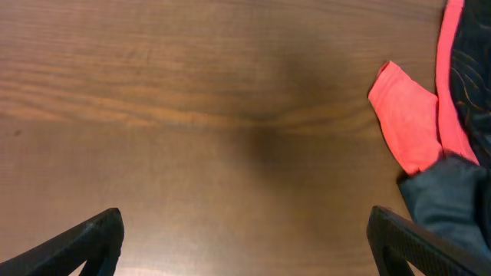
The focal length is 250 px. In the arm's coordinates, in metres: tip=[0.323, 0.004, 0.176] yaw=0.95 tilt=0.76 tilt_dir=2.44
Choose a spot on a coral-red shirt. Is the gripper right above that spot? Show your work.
Coral-red shirt: pixel (407, 115)
Going straight down, the gripper lands at: (230, 223)
Offset right in the image ≈ 0.225 m
Offset up in the image ≈ 0.131 m
Image right, in the arm's axes = (cos(yaw), sin(yaw)) = (cos(0.95), sin(0.95)) = (0.582, 0.813)
Image up, in the arm's axes = (-sin(yaw), cos(yaw)) = (-0.813, 0.582)
Move = offset right × image right + offset up × image up = 0.225 × (0.582, 0.813) + 0.131 × (-0.813, 0.582) = (0.024, 0.259) m
Target = tip + move = (0.323, 0.004) + (0.024, 0.259) = (0.347, 0.263) m
Length of the move = √(0.024² + 0.259²) = 0.260 m
Lined up (within 0.02 m)? 0.260 ≥ 0.02, so no
